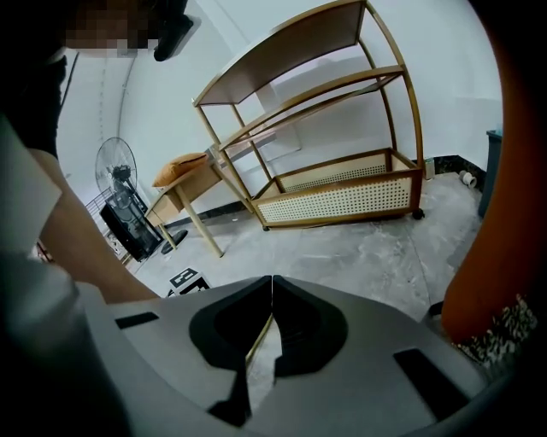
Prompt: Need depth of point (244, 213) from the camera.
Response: Estimated at 1.036m.

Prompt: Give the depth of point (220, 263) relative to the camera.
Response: That's 0.626m.

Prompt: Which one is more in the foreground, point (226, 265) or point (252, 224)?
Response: Point (226, 265), by the look of it.

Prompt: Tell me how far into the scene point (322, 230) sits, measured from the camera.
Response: 0.515m.

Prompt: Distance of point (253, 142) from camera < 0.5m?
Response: No

